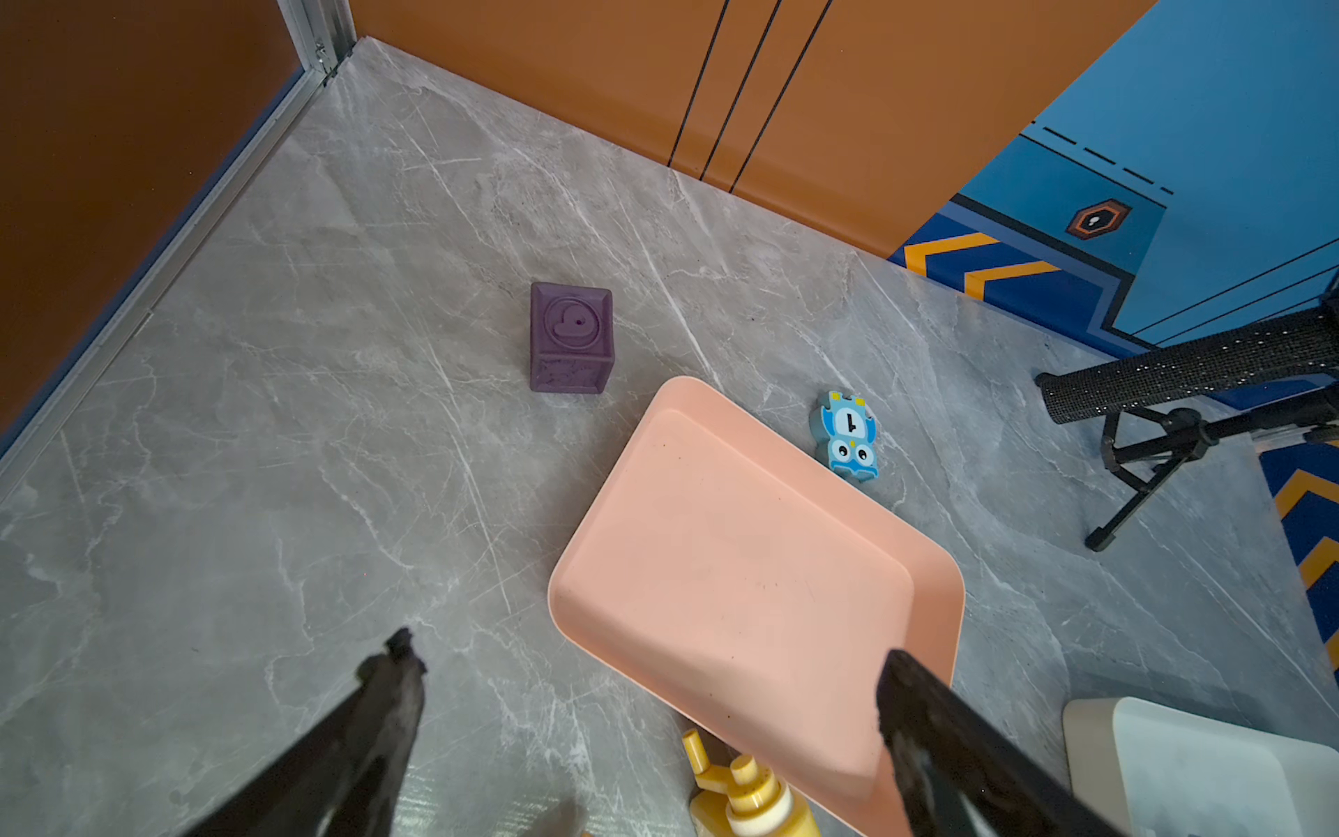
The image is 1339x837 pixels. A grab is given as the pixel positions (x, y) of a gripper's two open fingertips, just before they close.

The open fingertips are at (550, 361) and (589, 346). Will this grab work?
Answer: No

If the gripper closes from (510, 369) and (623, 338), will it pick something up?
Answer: Yes

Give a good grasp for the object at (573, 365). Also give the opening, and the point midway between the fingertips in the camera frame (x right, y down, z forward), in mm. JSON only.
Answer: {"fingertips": [[515, 340], [619, 349]], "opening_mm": 75, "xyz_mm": [-64, -45, 343]}

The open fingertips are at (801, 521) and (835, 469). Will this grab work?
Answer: Yes

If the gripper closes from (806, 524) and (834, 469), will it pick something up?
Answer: Yes

